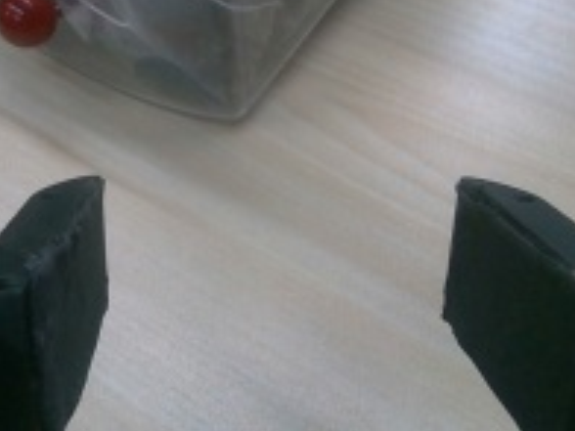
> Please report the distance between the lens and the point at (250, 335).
Approx. 6.2 inches
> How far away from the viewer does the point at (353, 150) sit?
Approx. 7.6 inches
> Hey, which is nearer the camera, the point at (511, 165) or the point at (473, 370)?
The point at (473, 370)
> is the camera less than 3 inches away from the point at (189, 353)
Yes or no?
No
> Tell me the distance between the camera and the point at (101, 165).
Approx. 7.2 inches
